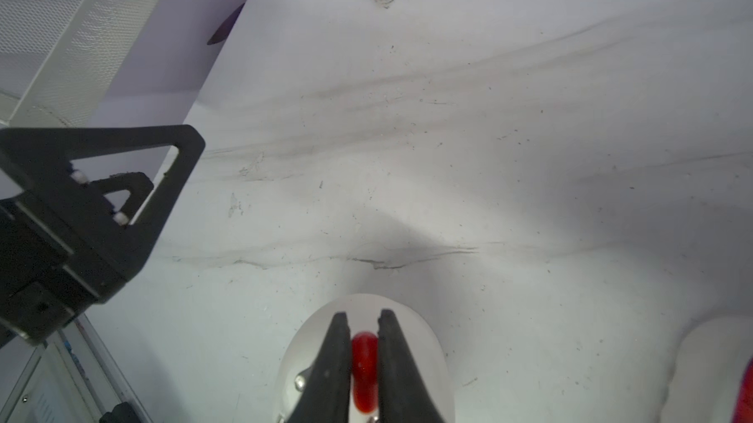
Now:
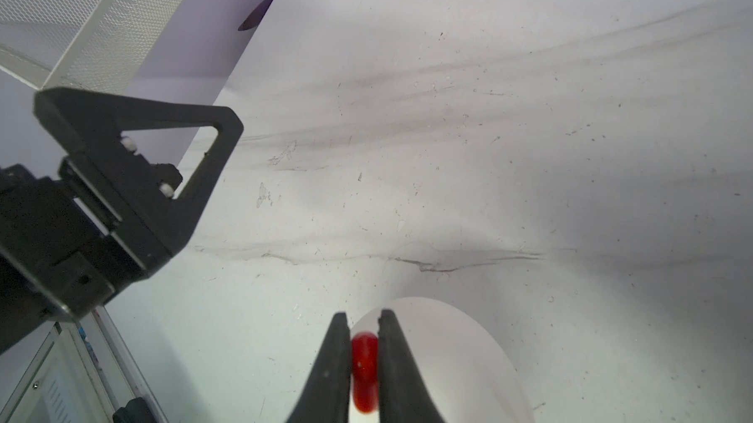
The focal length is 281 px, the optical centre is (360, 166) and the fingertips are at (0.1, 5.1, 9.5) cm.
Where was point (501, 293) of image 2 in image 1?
[442, 284]
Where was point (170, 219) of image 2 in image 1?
[124, 246]
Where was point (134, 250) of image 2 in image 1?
[87, 280]
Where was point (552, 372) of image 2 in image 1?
[483, 351]
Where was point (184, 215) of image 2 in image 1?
[139, 241]
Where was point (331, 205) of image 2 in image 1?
[296, 212]
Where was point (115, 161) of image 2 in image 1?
[65, 196]
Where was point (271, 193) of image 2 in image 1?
[241, 202]
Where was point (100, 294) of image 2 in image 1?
[59, 318]
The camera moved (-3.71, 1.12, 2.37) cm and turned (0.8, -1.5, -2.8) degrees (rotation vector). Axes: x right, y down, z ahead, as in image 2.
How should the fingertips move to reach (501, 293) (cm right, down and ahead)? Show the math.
Same point in image 1: (442, 284)
Lens distortion: small
With the camera's turn undone = (442, 284) rotated by (-0.8, 1.5, 2.8) degrees = (445, 294)
Parallax in x = 445 − 501 = -56 px
Pixels from centre = 445 − 360 = 85 px
Depth = (focal length × move right − pixels from centre × move ahead) ÷ parallax = (281 × (-3.71) − 85 × 2.37) ÷ (-56) = (-1042.51 − 201.45) ÷ (-56) = -1243.96 ÷ (-56) = 22.2 cm
Right of the camera ≈ 11.2 cm
Down from the camera ≈ 9.3 cm
Offset = (right, down, depth) − fingertips = (11.2, 9.3, 22.2) − (0.1, 5.1, 9.5) = (11.1, 4.2, 12.7) cm
Is that point where the fingertips would close? no
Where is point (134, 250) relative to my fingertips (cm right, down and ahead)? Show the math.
Same point in image 1: (87, 280)
Lens distortion: small
With the camera's turn undone = (87, 280) rotated by (-0.8, 1.5, 2.8) degrees = (94, 269)
Parallax in x = 94 − 134 = -40 px
Pixels from centre = 94 − 360 = -266 px
Depth = (focal length × move right − pixels from centre × move ahead) ÷ parallax = (281 × (-3.71) − (-266) × 2.37) ÷ (-40) = (-1042.51 − (-630.42)) ÷ (-40) = -412.09 ÷ (-40) = 10.3 cm
Right of the camera ≈ -8.3 cm
Down from the camera ≈ 2.8 cm
Offset = (right, down, depth) − fingertips = (-8.3, 2.8, 10.3) − (0.1, 5.1, 9.5) = (-8.4, -2.3, 0.8) cm
Is that point where the fingertips would close? no
